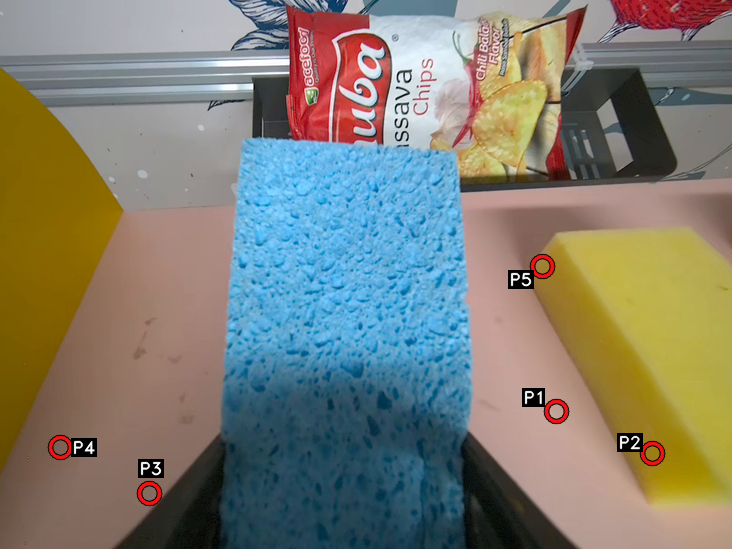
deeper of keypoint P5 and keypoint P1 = keypoint P5
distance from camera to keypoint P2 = 11.7 centimetres
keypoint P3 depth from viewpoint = 10.5 centimetres
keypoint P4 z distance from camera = 11.0 centimetres
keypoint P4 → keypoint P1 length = 19.7 centimetres
